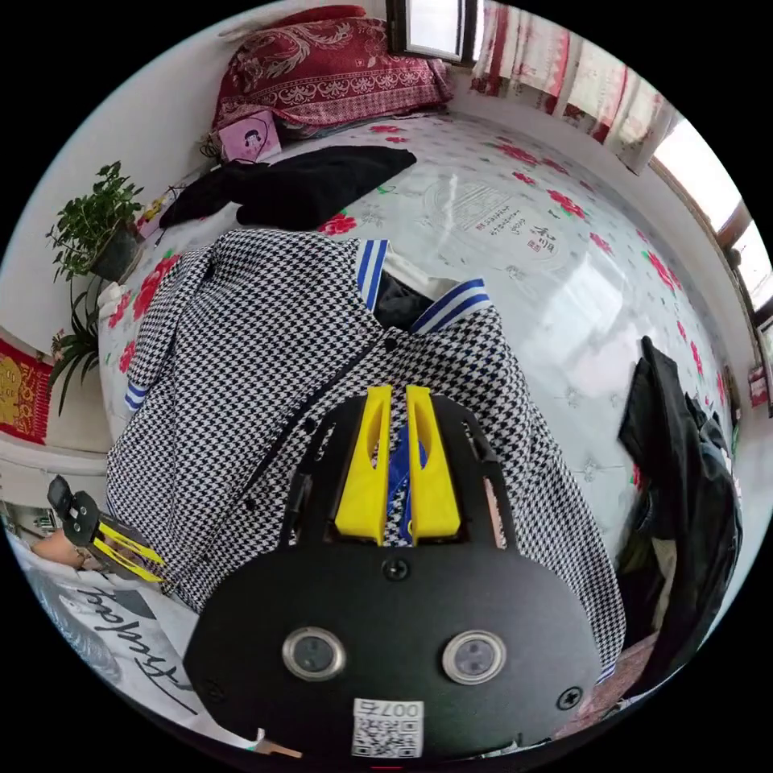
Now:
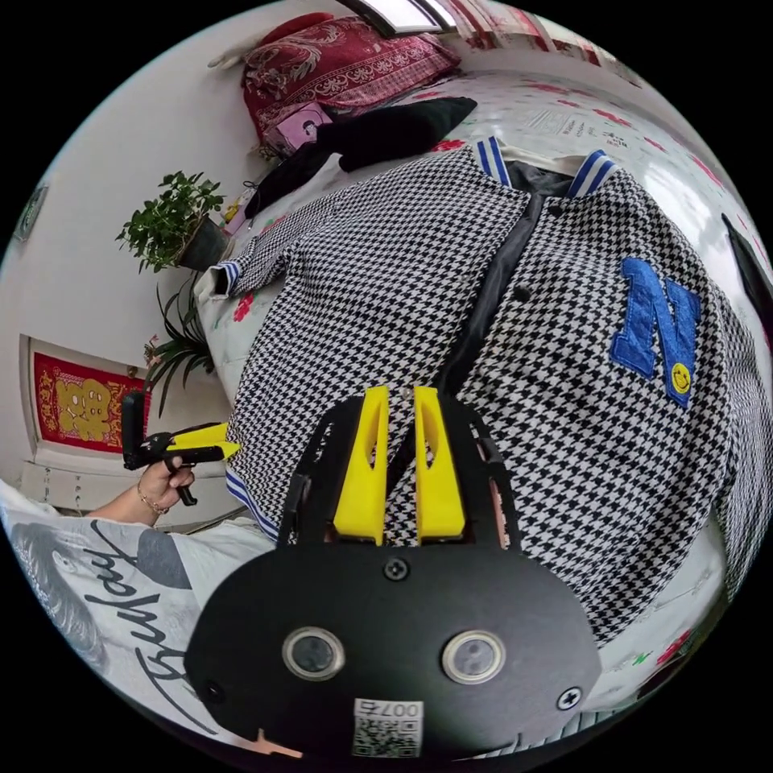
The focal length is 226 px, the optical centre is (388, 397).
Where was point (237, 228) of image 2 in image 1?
[150, 233]
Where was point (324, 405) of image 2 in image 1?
[174, 479]
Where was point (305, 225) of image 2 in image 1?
[185, 290]
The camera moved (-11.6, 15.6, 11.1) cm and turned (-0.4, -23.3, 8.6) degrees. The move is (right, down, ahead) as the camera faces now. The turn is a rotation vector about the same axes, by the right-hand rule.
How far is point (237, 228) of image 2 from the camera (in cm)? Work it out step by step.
Match in image 1: (150, 233)
Lens distortion: too large to triangulate
Estimated depth ≈ 58.3 cm
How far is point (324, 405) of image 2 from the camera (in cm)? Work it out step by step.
Match in image 1: (174, 479)
Lens distortion: too large to triangulate
Estimated depth ≈ 23.9 cm
